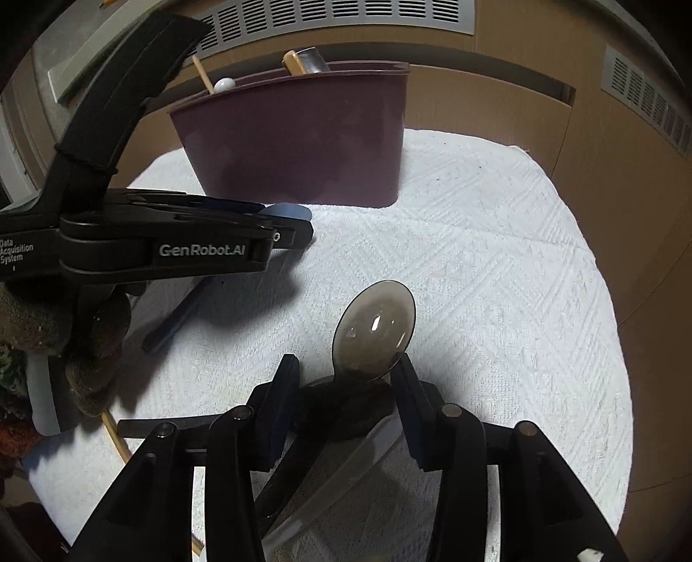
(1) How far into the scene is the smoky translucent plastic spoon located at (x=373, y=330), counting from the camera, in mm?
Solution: approx. 107 mm
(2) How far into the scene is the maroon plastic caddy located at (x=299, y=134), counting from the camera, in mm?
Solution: approx. 153 mm
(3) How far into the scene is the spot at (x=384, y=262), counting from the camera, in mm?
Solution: approx. 163 mm
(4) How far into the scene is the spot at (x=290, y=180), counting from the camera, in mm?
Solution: approx. 186 mm
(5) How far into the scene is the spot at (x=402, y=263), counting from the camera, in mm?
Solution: approx. 161 mm
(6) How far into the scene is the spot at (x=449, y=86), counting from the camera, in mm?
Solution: approx. 230 mm
